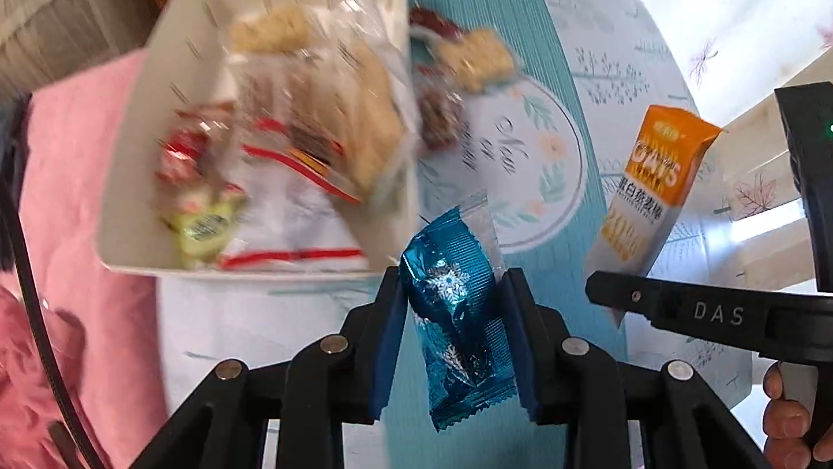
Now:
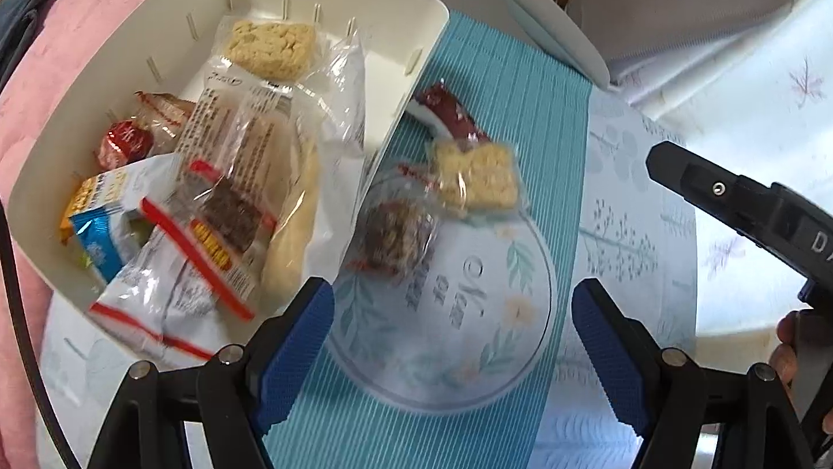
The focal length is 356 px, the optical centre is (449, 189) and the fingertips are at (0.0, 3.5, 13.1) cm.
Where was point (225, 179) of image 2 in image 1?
[291, 125]
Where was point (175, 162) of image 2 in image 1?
[243, 133]
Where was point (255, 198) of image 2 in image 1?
[320, 131]
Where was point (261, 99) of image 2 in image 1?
[289, 65]
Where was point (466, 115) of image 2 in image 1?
[446, 19]
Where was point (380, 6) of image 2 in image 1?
out of view
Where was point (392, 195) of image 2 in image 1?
[421, 90]
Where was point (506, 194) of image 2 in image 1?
[503, 61]
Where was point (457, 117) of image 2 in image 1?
[440, 23]
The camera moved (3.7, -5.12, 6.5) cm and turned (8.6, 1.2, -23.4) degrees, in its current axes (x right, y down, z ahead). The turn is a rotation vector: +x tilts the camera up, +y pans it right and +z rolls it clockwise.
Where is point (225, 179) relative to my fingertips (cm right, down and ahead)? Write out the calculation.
Match in image 1: (291, 125)
Lens distortion: too large to triangulate
Depth by eye ~ 19.6 cm
Right of the camera ~ -14.4 cm
Down from the camera ~ -0.6 cm
From the fingertips = (right, down, depth) - fingertips = (-14.4, -0.6, 19.6) - (0.0, 3.5, 13.1) = (-14.4, -4.1, 6.5) cm
If I closed now, would that point be between the fingertips? no
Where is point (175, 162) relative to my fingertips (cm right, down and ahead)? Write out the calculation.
Match in image 1: (243, 133)
Lens distortion: too large to triangulate
Depth by eye ~ 18.3 cm
Right of the camera ~ -18.0 cm
Down from the camera ~ -1.8 cm
From the fingertips = (right, down, depth) - fingertips = (-18.0, -1.8, 18.3) - (0.0, 3.5, 13.1) = (-18.0, -5.3, 5.2) cm
If I closed now, would that point be between the fingertips? no
